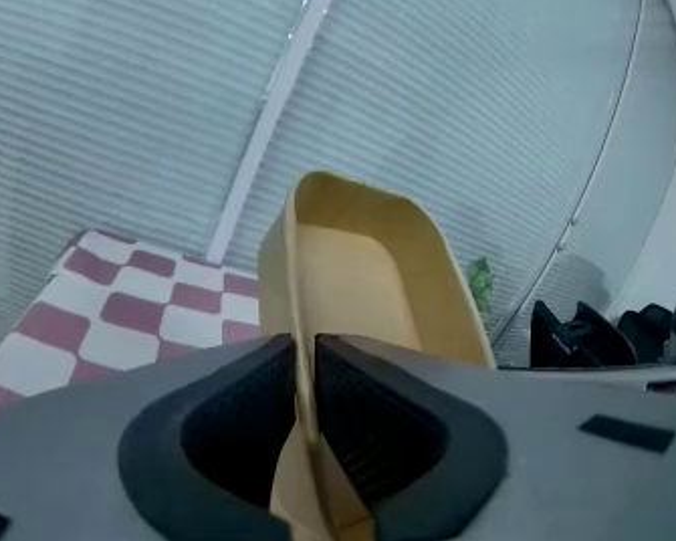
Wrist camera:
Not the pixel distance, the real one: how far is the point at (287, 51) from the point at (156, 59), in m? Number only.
0.233
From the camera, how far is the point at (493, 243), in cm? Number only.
89.4
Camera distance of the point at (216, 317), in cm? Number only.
47.4
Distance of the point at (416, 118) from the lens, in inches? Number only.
23.5
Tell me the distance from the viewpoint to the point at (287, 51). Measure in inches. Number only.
16.7
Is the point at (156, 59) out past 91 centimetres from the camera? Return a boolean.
False
